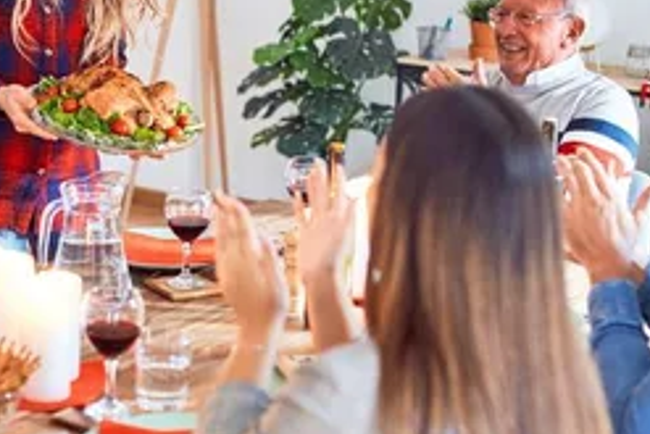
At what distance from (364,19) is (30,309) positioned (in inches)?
138

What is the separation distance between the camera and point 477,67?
2857mm

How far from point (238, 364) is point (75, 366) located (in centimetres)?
34

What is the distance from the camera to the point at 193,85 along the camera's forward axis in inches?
239

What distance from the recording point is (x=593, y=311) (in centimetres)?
192

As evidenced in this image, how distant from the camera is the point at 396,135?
1.36 metres

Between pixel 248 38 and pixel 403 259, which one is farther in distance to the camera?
pixel 248 38

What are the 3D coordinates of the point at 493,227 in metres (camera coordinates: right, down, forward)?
(0.14, 0.01, 1.31)

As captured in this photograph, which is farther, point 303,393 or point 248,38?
point 248,38

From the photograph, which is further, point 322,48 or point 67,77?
point 322,48

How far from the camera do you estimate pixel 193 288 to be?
2.36 meters

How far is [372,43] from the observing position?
507 centimetres

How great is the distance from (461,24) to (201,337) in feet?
11.4

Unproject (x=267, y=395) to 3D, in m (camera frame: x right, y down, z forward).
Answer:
(-0.06, 0.17, 1.50)

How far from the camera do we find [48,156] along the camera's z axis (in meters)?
2.71

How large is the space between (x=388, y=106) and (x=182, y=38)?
1.00 metres

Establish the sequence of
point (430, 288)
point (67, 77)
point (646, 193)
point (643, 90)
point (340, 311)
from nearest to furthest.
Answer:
point (430, 288) → point (340, 311) → point (646, 193) → point (67, 77) → point (643, 90)

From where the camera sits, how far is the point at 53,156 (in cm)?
272

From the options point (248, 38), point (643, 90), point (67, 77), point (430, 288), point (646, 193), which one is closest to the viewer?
point (430, 288)

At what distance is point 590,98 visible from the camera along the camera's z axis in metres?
3.02

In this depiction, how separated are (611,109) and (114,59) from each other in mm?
942

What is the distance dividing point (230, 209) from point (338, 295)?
152 millimetres

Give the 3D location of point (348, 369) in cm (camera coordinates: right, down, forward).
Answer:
(2, 13, 135)
